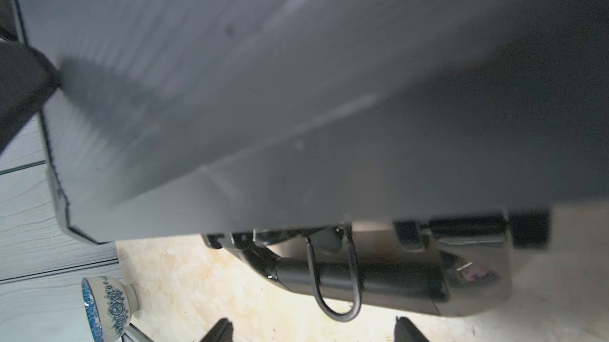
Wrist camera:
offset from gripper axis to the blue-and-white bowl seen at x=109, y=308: left: 32 cm and down: 23 cm
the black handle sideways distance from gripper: right: 2 cm
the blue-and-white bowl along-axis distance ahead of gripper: 18 cm
